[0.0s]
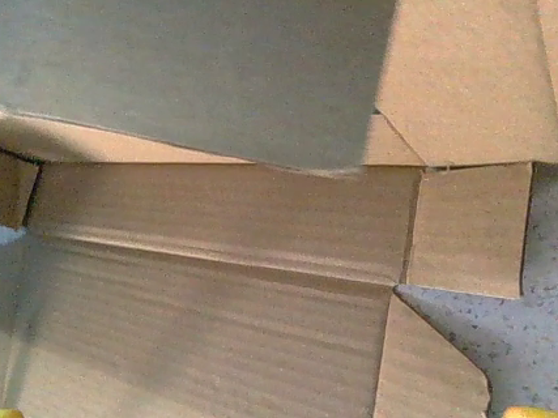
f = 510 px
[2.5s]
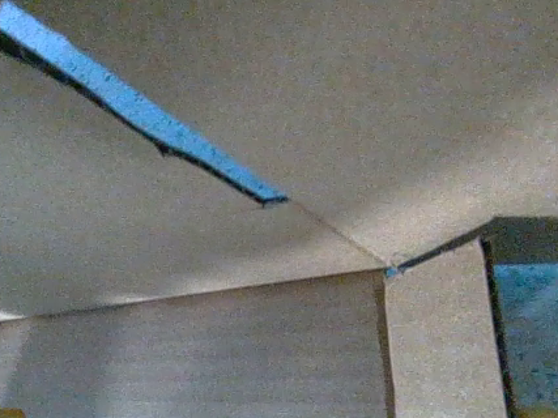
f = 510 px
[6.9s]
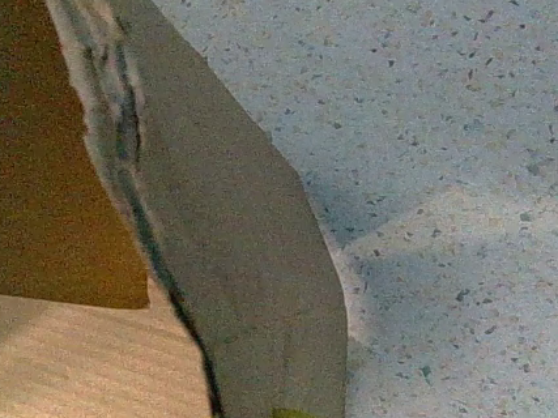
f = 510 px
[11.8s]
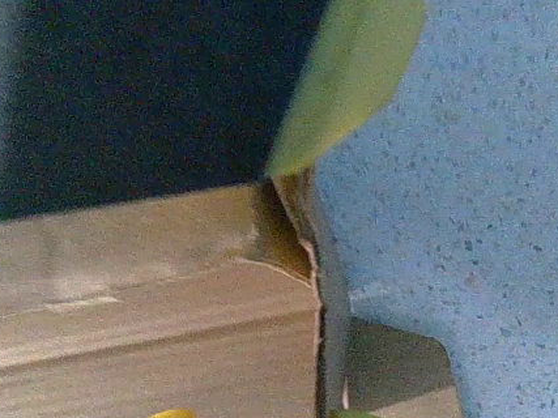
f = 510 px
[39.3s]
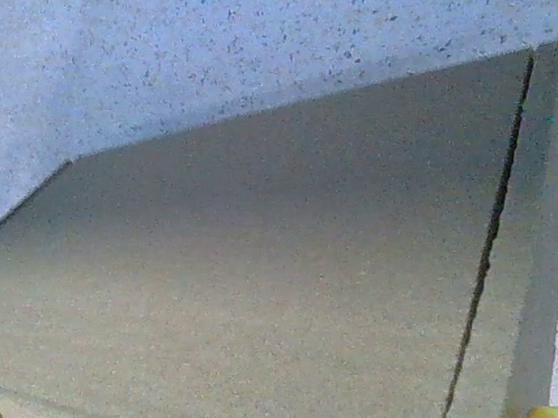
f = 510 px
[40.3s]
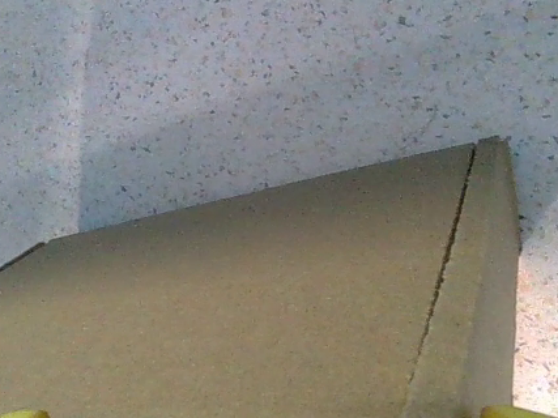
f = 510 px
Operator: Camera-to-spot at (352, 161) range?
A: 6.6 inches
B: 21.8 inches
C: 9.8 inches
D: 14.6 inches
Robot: C
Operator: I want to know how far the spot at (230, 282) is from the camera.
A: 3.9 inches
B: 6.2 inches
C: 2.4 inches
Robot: B
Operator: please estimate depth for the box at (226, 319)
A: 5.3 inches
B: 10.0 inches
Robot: A
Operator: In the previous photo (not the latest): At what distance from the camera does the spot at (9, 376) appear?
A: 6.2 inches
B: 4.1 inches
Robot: A
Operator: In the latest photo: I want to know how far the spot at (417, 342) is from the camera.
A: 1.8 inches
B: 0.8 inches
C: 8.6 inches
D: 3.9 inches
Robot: D
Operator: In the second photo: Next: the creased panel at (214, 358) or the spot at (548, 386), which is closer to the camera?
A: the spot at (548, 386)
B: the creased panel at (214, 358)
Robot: A
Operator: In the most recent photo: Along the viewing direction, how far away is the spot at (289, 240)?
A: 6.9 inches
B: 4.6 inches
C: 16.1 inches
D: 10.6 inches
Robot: A
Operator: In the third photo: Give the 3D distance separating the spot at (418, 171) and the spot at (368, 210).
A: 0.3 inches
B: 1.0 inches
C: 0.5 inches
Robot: B
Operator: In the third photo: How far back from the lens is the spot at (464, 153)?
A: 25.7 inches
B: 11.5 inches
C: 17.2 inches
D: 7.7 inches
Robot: D
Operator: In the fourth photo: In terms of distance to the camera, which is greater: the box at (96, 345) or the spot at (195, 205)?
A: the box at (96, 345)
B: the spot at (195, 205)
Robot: A
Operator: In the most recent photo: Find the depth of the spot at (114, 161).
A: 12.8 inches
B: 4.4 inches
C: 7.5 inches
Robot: A
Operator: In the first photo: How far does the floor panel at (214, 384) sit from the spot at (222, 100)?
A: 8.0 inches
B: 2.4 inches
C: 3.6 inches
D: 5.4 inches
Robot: A
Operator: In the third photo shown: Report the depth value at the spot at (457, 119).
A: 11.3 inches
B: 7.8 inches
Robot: B
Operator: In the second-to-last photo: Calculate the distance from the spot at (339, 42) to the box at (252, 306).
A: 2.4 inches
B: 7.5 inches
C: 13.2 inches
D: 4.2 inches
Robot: B
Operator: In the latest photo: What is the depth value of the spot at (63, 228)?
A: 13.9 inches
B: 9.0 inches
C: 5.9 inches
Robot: A
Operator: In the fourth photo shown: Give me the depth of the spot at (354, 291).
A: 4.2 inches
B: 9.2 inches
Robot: B
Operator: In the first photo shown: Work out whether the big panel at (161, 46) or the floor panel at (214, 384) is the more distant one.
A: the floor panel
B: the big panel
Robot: A
